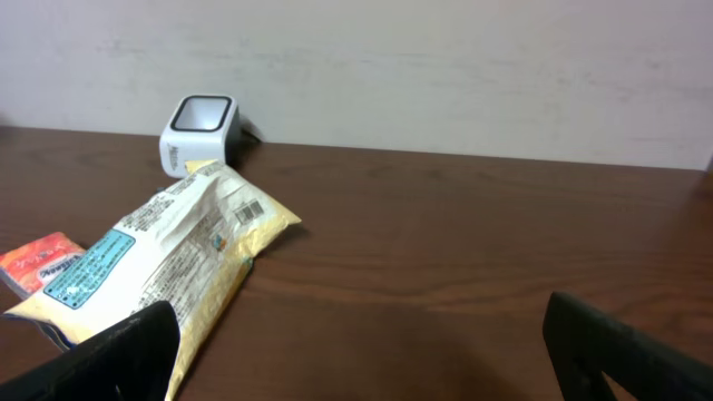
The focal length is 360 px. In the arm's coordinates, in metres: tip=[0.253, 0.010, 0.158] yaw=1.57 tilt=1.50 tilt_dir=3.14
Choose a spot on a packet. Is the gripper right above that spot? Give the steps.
Packet: pixel (174, 254)
Spot straight below the gripper: below the image
Offset right in the image ≈ -0.135 m
Offset up in the image ≈ 0.152 m
Image right, in the arm's axes = (cos(yaw), sin(yaw)) = (cos(1.57), sin(1.57)) = (0.001, 1.000)
Image up, in the arm's axes = (-sin(yaw), cos(yaw)) = (-1.000, 0.001)
Move = offset right × image right + offset up × image up = -0.135 × (0.001, 1.000) + 0.152 × (-1.000, 0.001) = (-0.152, -0.135) m
Goal = tip + move = (0.253, 0.010) + (-0.152, -0.135) = (0.101, -0.125) m
Length of the move = √((-0.152)² + (-0.135)²) = 0.203 m
Lined up (within 0.02 m)? 0.203 ≥ 0.02, so no
